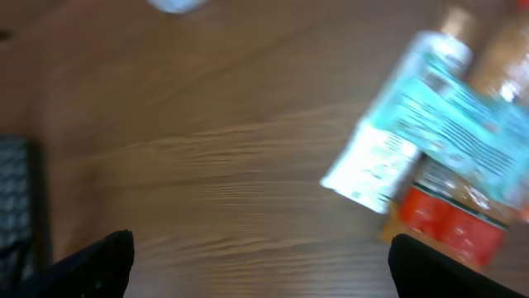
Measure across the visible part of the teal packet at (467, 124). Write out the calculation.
Actual span ≈ 6.3 cm
Edges: (443, 164), (484, 98)
Span in pixels = √((484 - 443)² + (164 - 98)²) = 78 px
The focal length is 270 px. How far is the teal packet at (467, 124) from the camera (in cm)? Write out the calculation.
Depth = focal length · actual span / span in pixels = 270 · 6.3 / 78 = 21.8 cm
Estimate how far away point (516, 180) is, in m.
0.222
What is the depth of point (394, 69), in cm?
30.6
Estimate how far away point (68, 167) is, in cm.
59.9
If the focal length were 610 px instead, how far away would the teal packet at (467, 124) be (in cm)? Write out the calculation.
Depth = focal length · actual span / span in pixels = 610 · 6.3 / 78 = 49.3 cm
